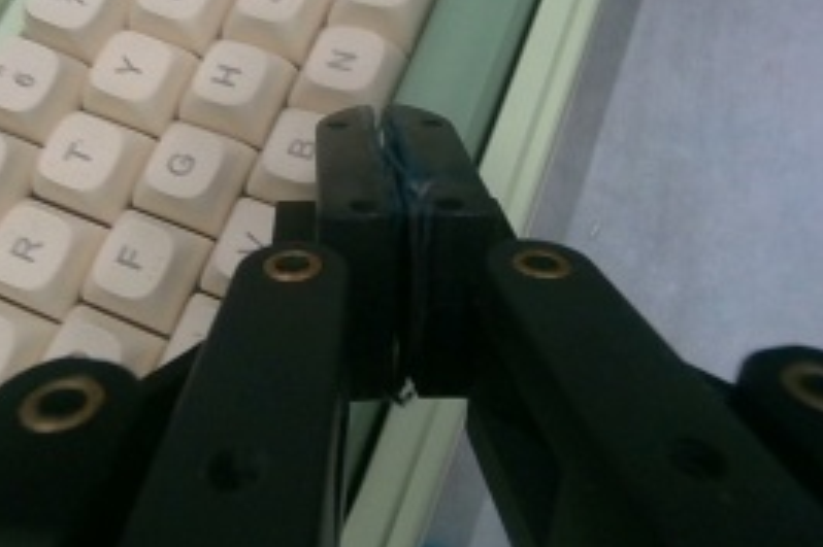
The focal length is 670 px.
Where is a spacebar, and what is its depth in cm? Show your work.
Location: (465, 57)
Edge pixels: (430, 13), (517, 45)
Apparent size = sqrt((517 - 430)**2 + (45 - 13)**2) = 93 px
True size ~ 1.7 cm
Depth = focal length * true size / apparent size = 670 * 1.7 / 93 = 12.2 cm
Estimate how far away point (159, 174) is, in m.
0.12
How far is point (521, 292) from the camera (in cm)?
7.3
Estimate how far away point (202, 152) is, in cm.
11.8
